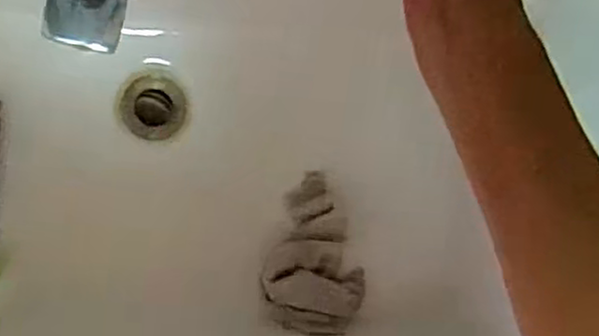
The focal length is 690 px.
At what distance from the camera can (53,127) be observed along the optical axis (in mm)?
622

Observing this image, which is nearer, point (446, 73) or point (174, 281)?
point (446, 73)

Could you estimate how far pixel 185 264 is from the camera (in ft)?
2.227

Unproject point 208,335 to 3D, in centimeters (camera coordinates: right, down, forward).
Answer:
(-9.1, 16.8, 68.5)

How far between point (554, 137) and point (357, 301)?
38.2 centimetres

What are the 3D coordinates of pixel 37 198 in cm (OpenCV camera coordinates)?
(-23.9, 2.9, 62.6)

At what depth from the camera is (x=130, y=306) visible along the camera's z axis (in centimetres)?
66.9

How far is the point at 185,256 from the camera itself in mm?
678

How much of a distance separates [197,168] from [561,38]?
1.203 ft

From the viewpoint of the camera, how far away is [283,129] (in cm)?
66.2

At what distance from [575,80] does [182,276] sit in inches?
16.46

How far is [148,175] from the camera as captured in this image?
66.2 centimetres

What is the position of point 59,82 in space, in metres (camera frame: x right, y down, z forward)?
(-0.213, -0.075, 0.615)

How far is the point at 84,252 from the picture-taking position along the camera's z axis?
650 mm

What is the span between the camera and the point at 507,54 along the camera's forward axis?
319mm

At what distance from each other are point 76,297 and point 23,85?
20.1cm

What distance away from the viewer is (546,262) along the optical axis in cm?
31.1

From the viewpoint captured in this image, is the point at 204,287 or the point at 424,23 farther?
the point at 204,287

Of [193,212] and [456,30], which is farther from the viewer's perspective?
[193,212]

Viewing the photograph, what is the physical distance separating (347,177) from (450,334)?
0.563 ft

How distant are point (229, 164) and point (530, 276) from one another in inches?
15.68
